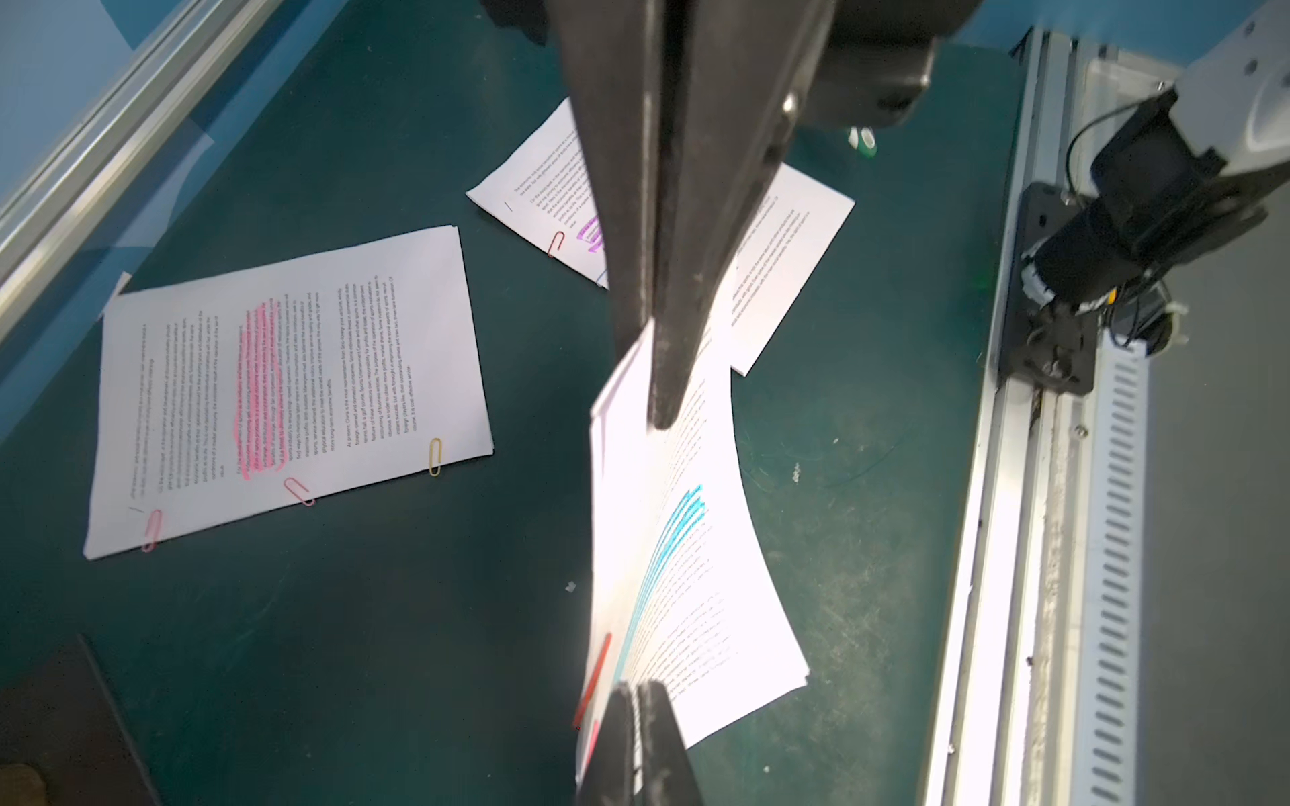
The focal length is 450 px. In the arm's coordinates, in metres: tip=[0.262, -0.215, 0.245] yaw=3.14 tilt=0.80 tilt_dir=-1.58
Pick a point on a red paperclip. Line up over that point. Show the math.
Red paperclip: pixel (154, 518)
Going straight down, the gripper lands at: (633, 631)
Offset right in the picture ≈ -0.350 m
Offset up in the picture ≈ 0.075 m
Picture right, in the arm's axes = (cos(yaw), sin(yaw)) = (cos(3.14), sin(3.14)) = (-1.000, 0.002)
Picture up, in the arm's axes = (-sin(yaw), cos(yaw)) = (-0.002, -1.000)
Move = offset right × picture right + offset up × picture up = -0.350 × (-1.000, 0.002) + 0.075 × (-0.002, -1.000) = (0.350, -0.076) m
Target = tip + move = (0.262, -0.215) + (0.350, -0.076) = (0.612, -0.291) m
Length of the move = √(0.350² + (-0.076)²) = 0.358 m
Lined up to begin with (within 0.02 m)? 0.358 ≥ 0.02, so no
